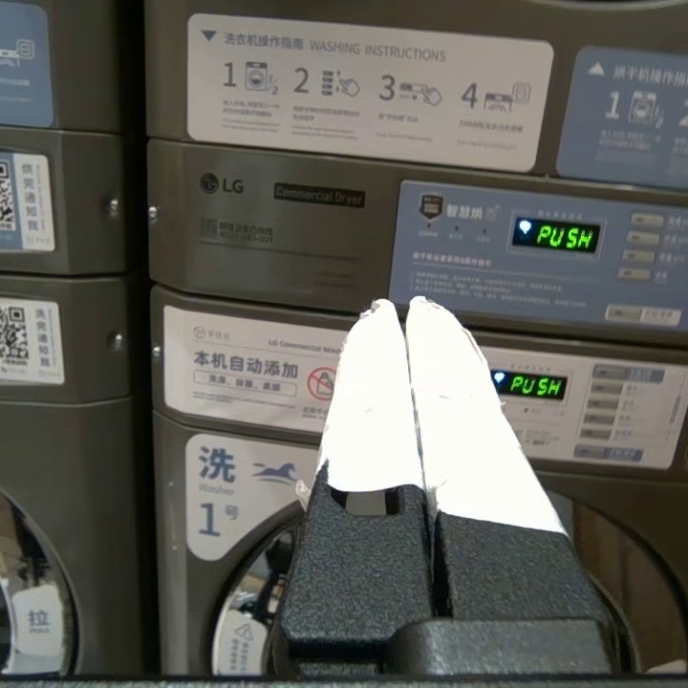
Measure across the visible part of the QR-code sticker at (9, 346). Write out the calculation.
Actual span: about 8.3 cm
Endpoints: (7, 380), (12, 299)
Span in the image = sqrt((12 - 7)^2 + (380 - 299)^2) = 81 px
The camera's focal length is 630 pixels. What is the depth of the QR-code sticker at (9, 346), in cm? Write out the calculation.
Depth = focal length * actual span / span in the image = 630 * 8.3 / 81 = 64.6 cm
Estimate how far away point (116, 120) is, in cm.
56.3
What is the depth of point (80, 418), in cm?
63.9
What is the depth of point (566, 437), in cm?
57.9
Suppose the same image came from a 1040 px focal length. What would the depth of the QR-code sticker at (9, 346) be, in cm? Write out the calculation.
Depth = focal length * actual span / span in the image = 1040 * 8.3 / 81 = 106.6 cm
